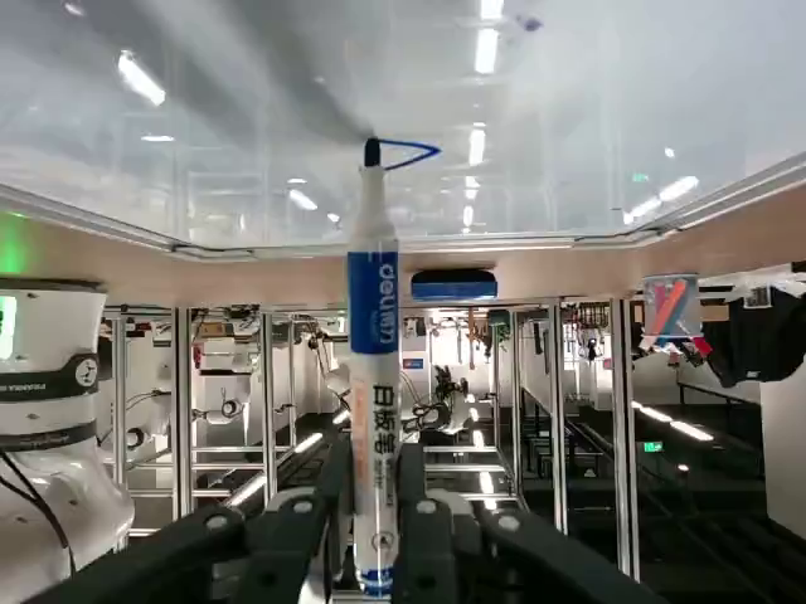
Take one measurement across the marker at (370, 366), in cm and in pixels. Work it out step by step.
True span: about 1.2 cm
Opposite edges: (352, 367), (398, 366)
Span in pixels = sqrt((398 - 352)^2 + (367 - 366)^2) = 46 px
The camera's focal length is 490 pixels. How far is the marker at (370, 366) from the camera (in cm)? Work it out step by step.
Depth = focal length * true span / span in pixels = 490 * 1.2 / 46 = 12.8 cm
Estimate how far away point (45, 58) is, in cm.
9.1
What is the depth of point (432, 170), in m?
0.169
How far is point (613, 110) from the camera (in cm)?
12.3
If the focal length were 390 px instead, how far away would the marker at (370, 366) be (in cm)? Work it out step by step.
Depth = focal length * true span / span in pixels = 390 * 1.2 / 46 = 10.2 cm
